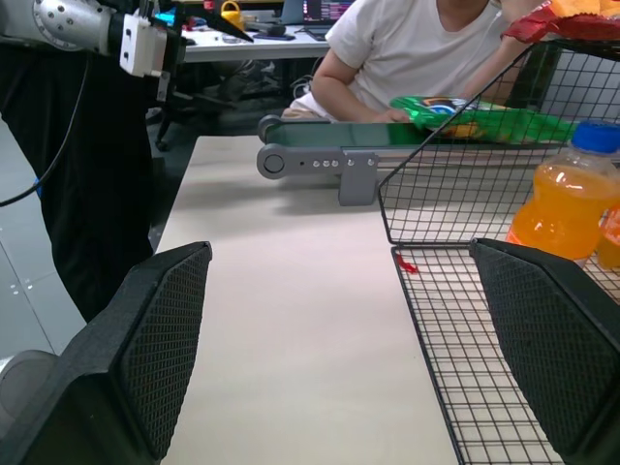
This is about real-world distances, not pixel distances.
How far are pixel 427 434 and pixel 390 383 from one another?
0.041m

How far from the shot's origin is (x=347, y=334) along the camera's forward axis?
307mm

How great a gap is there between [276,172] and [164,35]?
0.177 m

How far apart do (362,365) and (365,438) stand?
0.178ft

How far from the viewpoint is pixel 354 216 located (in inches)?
17.80

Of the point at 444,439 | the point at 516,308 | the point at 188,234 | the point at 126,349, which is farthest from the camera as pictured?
the point at 188,234

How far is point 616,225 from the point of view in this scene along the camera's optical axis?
0.339 m

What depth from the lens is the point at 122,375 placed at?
0.192ft

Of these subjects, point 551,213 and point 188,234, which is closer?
point 551,213

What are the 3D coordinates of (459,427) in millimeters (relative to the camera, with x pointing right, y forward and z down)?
(100, 243, 127)

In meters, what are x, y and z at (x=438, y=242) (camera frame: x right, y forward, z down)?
(0.143, 0.406, 0.013)

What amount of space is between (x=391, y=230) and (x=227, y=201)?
8.13 inches

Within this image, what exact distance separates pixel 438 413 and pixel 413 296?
0.110m

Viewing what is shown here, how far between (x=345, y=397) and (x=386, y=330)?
0.071 m

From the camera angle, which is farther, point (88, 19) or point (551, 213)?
point (88, 19)

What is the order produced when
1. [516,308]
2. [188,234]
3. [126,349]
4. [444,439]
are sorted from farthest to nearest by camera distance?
1. [188,234]
2. [444,439]
3. [516,308]
4. [126,349]

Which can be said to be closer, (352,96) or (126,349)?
(126,349)

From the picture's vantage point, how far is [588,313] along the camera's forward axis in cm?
6.4

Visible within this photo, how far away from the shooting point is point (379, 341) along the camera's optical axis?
0.301 m

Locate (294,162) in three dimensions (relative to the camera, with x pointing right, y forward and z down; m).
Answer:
(-0.012, 0.437, -0.078)

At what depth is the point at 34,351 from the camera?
0.347 meters

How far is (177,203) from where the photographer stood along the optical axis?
479 millimetres

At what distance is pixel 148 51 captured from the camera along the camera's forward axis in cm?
35.4
